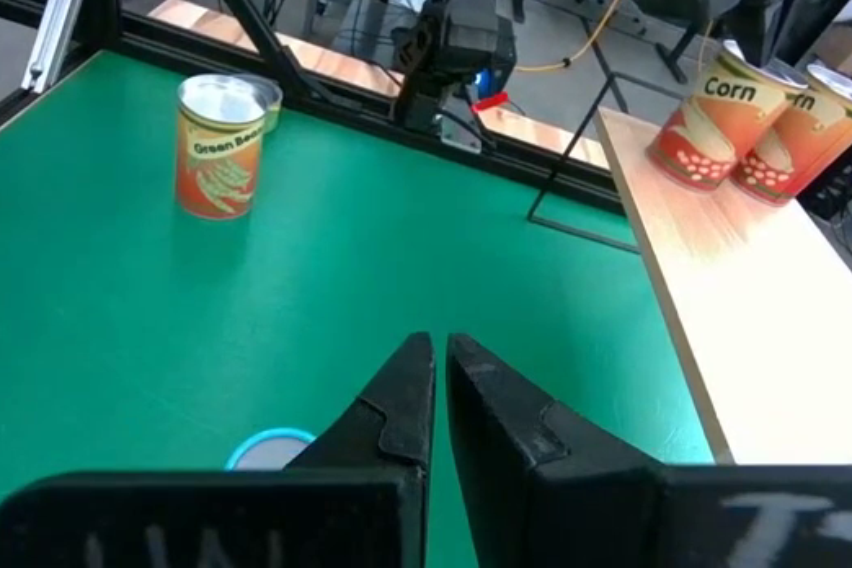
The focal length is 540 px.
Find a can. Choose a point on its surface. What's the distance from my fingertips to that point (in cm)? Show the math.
Where the fingertips would meet: at (457, 367), depth ~ 10.9 cm
Can: at (741, 95), depth ~ 40.2 cm
Forward = object depth - fingertip depth = 40.2 - 10.9 = 29.3 cm
Right of the fingertips ~ 24.2 cm
Down from the fingertips ~ -15.3 cm
Distance = sqrt(forward**2 + right**2 + down**2) = sqrt(29.3**2 + 24.2**2 + (-15.3)**2) = 41.0 cm
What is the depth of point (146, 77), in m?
0.580
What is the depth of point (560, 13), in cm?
396.8
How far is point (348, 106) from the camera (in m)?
0.614
